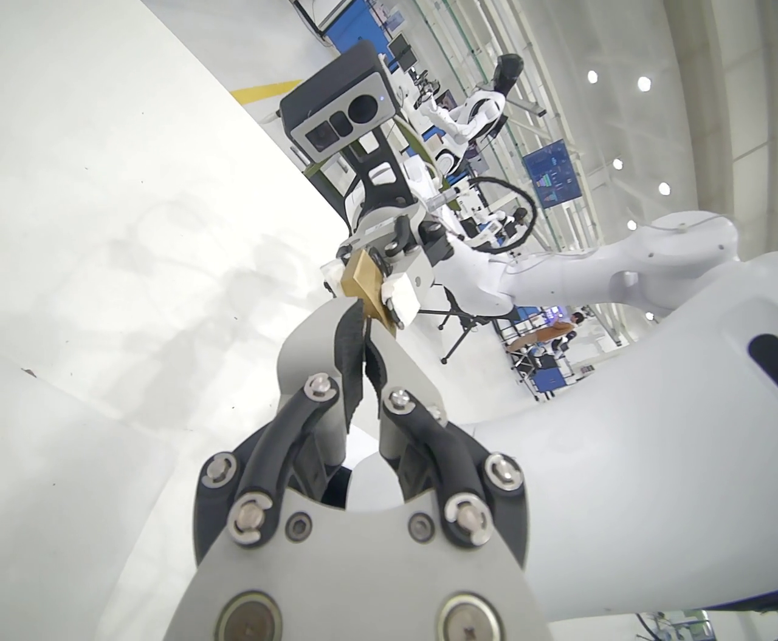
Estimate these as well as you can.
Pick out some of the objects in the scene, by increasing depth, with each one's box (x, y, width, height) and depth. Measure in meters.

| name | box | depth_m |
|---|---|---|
| blue bin | [531, 367, 35, 26] | 4.540 |
| blue monitor screen | [523, 140, 59, 68] | 4.728 |

